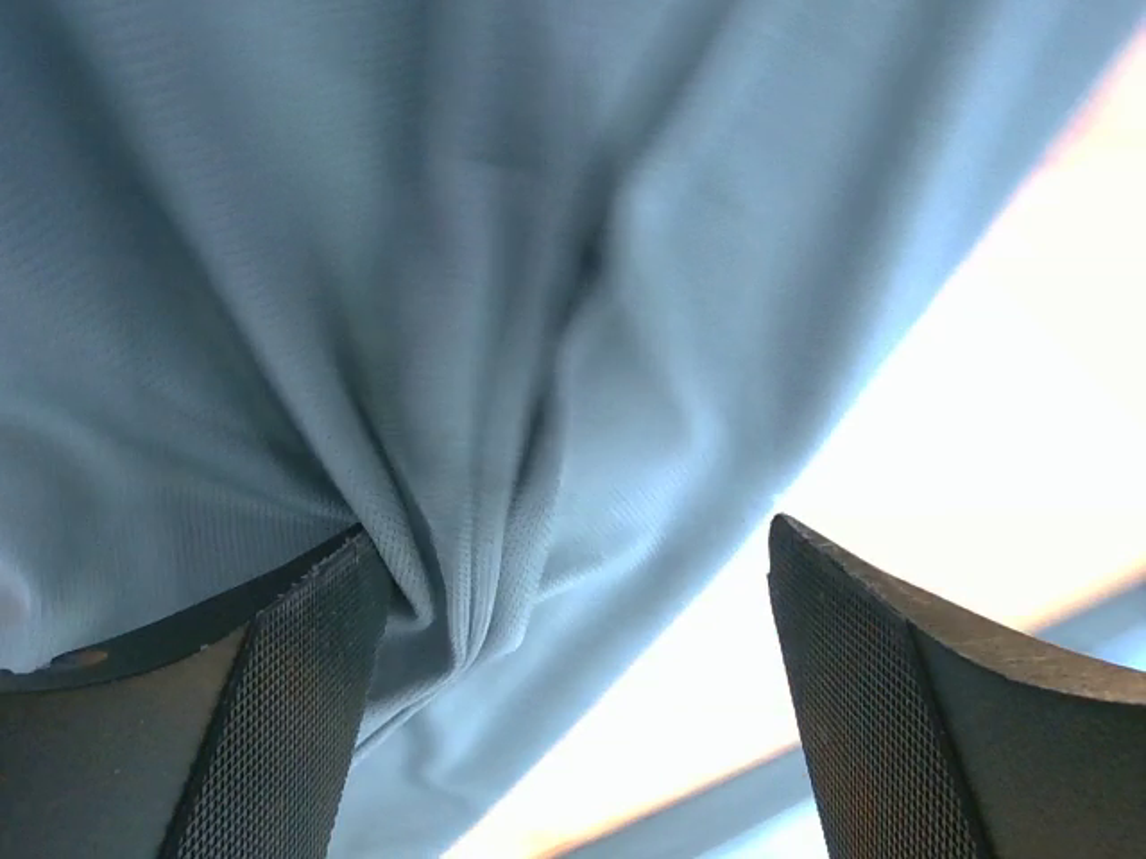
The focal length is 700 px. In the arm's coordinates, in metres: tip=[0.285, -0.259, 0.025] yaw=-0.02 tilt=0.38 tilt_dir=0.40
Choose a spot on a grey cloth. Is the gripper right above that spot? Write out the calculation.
Grey cloth: pixel (514, 285)
Going straight down, the gripper lands at: (568, 505)
Gap right in the picture ≈ -0.008 m
Gap up in the picture ≈ 0.054 m
Picture right, in the arm's axes = (cos(yaw), sin(yaw)) = (cos(-0.02), sin(-0.02)) = (1.000, -0.020)
Picture up, in the arm's axes = (-sin(yaw), cos(yaw)) = (0.020, 1.000)
Move = gap right * picture right + gap up * picture up = -0.008 * (1.000, -0.020) + 0.054 * (0.020, 1.000) = (-0.007, 0.054) m
New position = tip + move = (0.285, -0.259) + (-0.007, 0.054) = (0.278, -0.205) m
Distance to move = sqrt((-0.007)^2 + 0.054^2) = 0.054 m
Lined up (within 0.02 m)? 0.054 >= 0.02, so no
